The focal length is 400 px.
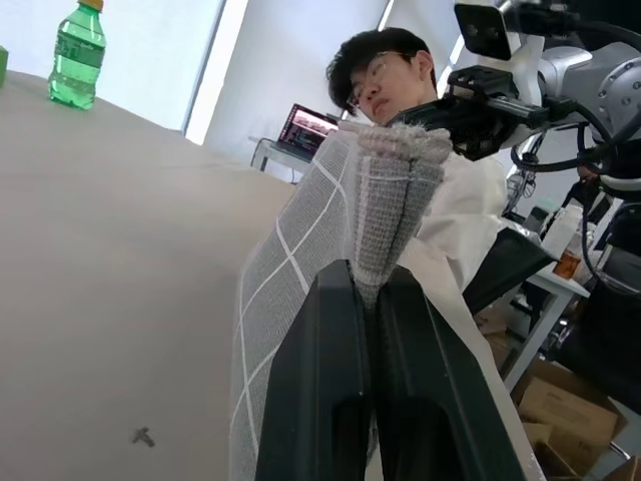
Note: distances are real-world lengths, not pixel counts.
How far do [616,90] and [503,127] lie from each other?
9.2 centimetres

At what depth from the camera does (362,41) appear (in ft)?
2.797

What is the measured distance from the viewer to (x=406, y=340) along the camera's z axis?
0.065 m

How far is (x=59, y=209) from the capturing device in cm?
27.6

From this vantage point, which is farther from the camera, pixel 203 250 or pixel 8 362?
pixel 203 250

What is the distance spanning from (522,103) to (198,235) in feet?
0.878

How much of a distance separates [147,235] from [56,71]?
1.517ft

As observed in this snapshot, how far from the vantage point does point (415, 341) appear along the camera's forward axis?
0.213ft

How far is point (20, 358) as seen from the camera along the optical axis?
0.150 meters

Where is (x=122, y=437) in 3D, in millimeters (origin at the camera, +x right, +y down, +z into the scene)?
(-70, 69, 136)

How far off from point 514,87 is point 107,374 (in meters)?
0.310

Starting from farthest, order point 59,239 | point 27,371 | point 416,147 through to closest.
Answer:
point 59,239
point 27,371
point 416,147

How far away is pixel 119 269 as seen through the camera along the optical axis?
233mm

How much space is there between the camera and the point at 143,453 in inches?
5.24

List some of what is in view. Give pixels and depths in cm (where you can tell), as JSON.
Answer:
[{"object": "person", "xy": [441, 200]}, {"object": "fabric", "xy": [301, 261], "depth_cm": 15.9}]

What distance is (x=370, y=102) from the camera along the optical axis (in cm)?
85.5

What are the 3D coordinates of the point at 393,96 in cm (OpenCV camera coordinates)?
(15.2, -31.1, 84.2)

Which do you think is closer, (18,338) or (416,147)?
(416,147)
